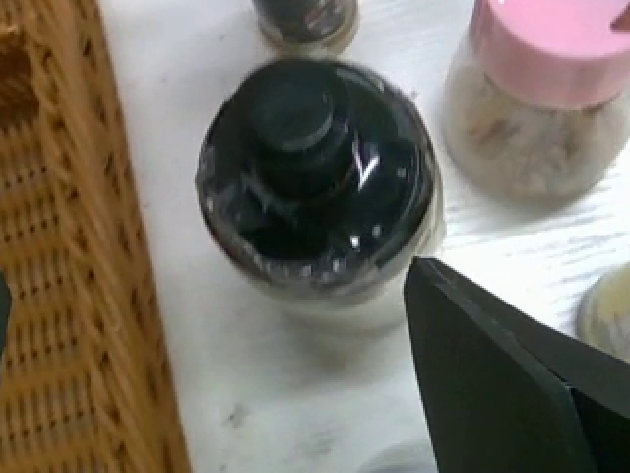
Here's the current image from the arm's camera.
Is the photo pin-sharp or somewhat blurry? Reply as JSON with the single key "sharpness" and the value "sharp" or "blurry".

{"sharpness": "blurry"}

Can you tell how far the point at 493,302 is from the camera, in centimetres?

12.1 centimetres

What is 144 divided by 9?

Sixteen

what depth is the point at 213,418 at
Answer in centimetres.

28.5 centimetres

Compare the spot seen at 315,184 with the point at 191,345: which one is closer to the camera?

the spot seen at 315,184

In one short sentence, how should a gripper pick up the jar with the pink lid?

Grip it gently around its sides and keep it upright so nothing spills.

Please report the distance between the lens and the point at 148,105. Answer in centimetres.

31.4 centimetres

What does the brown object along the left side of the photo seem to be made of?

Woven wicker or rattan

